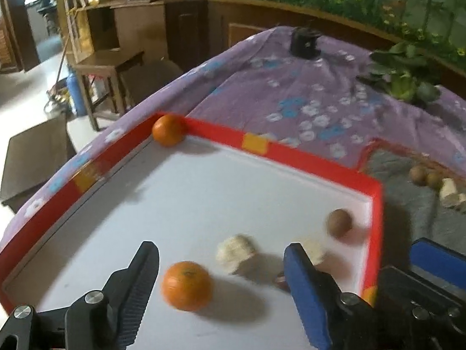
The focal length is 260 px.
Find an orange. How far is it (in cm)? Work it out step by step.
Location: (187, 282)
Endpoints: (161, 282), (212, 289)
Size in pixels = √((212 - 161)² + (289 - 282)²) = 51 px
Physical size ≈ 3.1 cm
Depth = focal length · physical size / size in pixels = 260 · 3.1 / 51 = 15.8 cm
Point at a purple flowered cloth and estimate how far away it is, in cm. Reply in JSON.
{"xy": [313, 106], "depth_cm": 36.2}
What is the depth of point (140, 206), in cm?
22.3
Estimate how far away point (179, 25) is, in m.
1.28
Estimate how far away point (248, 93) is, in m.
0.38
